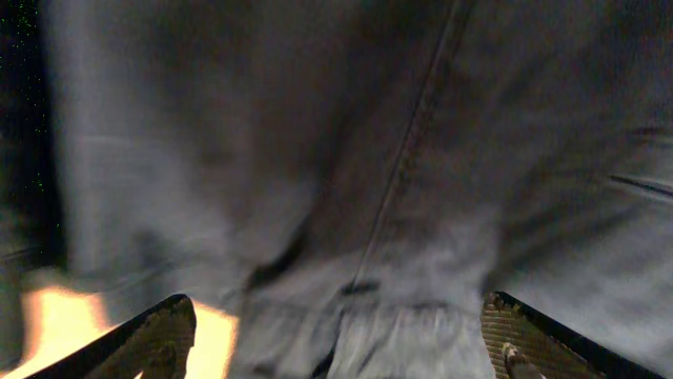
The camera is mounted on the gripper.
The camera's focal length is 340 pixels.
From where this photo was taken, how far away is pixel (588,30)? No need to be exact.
3 inches
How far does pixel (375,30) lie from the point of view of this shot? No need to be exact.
4 inches
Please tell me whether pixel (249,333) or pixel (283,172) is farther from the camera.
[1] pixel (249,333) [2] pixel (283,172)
[1] pixel (249,333)
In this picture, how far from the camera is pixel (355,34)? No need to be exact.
4 inches
